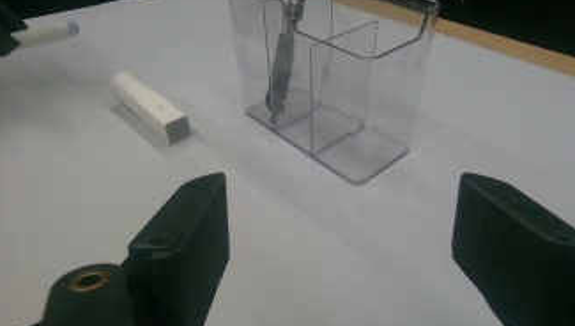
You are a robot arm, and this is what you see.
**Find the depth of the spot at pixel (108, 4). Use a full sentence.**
The distance from the camera to the spot at pixel (108, 4) is 55.0 cm.

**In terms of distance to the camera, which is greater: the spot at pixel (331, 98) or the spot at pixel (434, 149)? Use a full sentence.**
Of the two, the spot at pixel (331, 98) and the spot at pixel (434, 149), the farther is the spot at pixel (434, 149).

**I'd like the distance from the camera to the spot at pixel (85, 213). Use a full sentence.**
Looking through the camera, the spot at pixel (85, 213) is about 23.5 cm away.

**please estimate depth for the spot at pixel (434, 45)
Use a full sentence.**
As far as I can tell, the spot at pixel (434, 45) is 41.6 cm from the camera.

